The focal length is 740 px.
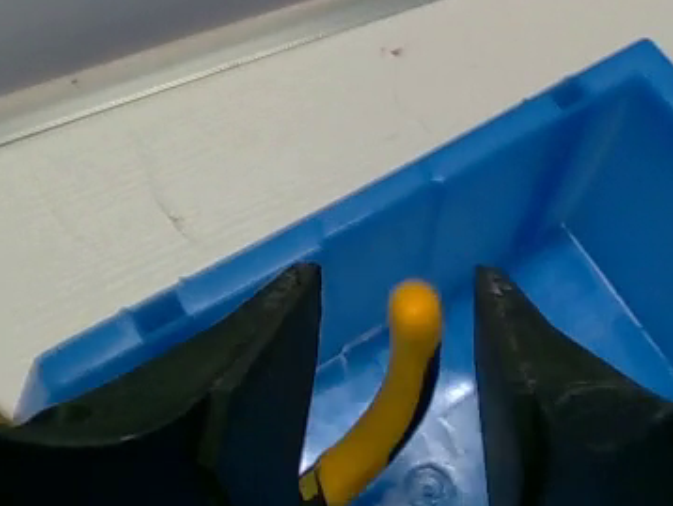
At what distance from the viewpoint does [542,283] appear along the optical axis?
309mm

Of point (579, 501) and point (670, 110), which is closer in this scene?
point (579, 501)

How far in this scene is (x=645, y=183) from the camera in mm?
253

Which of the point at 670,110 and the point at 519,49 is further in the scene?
the point at 519,49

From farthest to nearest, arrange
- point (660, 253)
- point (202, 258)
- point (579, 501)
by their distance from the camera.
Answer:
point (202, 258)
point (660, 253)
point (579, 501)

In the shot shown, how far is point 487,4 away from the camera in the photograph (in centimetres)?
37.6

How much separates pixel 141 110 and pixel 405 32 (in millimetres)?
135

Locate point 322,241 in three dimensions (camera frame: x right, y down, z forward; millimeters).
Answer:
(-3, -3, 209)

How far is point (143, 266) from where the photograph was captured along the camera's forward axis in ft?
1.069

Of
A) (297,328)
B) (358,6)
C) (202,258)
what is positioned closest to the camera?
(297,328)

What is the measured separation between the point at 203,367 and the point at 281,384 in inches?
0.78

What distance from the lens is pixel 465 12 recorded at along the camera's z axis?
375 millimetres

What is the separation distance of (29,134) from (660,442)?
0.360 m

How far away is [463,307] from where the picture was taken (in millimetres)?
308

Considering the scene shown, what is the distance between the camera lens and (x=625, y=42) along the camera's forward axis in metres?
0.361

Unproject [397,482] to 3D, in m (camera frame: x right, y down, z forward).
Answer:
(0.024, 0.086, 0.284)

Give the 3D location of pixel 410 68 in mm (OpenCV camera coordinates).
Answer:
(37, -92, 361)

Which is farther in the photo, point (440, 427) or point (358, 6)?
point (358, 6)

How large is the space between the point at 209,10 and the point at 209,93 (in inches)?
1.65

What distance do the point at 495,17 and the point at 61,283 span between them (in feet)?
0.799

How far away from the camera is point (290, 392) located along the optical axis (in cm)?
11.8

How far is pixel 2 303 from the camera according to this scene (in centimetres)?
32.4

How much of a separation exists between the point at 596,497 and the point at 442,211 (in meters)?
0.189
